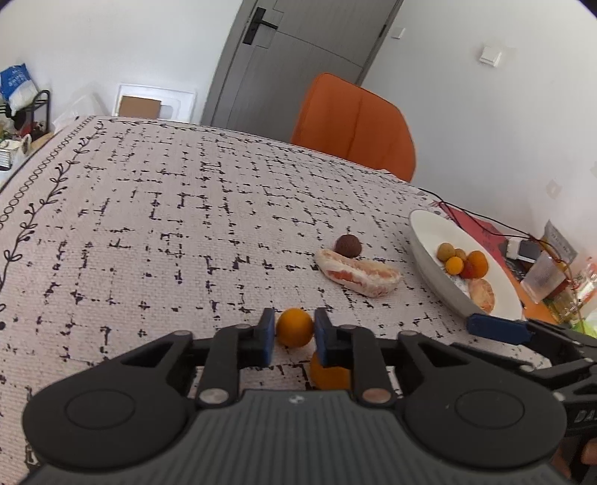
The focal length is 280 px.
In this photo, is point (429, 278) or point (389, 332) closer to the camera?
point (389, 332)

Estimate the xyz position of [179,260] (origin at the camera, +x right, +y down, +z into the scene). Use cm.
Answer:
(-8.2, 0.8, 18.3)

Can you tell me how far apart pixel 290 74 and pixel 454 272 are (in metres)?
1.542

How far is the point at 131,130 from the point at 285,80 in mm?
1409

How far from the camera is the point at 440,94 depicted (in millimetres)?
1035

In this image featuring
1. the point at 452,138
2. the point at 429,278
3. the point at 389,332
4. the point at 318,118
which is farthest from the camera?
the point at 452,138

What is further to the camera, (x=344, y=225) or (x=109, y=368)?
(x=344, y=225)

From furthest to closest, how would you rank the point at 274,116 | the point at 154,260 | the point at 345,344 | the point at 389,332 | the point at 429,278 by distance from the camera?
the point at 274,116
the point at 429,278
the point at 389,332
the point at 154,260
the point at 345,344

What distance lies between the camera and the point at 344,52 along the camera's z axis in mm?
1382

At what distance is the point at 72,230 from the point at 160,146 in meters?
0.180

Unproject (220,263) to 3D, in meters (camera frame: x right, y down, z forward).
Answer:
(-0.055, 0.011, 0.197)

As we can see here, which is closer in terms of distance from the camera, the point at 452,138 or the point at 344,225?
the point at 344,225

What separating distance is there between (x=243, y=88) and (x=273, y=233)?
149.0cm

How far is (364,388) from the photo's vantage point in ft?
0.206

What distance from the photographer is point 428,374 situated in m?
0.065

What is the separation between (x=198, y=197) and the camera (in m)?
0.246

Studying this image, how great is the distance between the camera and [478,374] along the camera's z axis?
5.9cm

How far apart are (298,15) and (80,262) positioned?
5.494 feet

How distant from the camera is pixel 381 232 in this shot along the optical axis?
34.1cm

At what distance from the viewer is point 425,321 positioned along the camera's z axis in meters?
0.240

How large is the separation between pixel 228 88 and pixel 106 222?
1509 mm

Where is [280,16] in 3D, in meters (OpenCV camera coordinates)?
(-0.085, -1.286, 1.138)

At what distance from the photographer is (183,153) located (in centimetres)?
30.3
